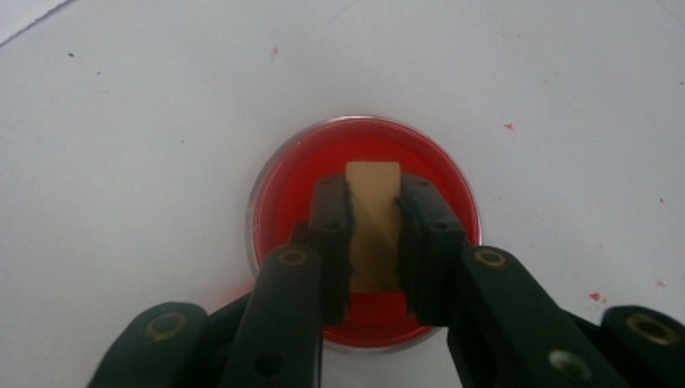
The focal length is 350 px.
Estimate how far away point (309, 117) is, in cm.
13.6
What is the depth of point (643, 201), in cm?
14.9
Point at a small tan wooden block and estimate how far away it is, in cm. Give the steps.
Pixel: (372, 177)
Endpoints: (373, 162), (373, 291)
Apparent span = 291 - 162 = 129 px
Real span ≈ 3.4 cm
Distance from the camera = focal length · real span / apparent span = 350 · 3.4 / 129 = 9.2 cm
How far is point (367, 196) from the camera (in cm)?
9.4
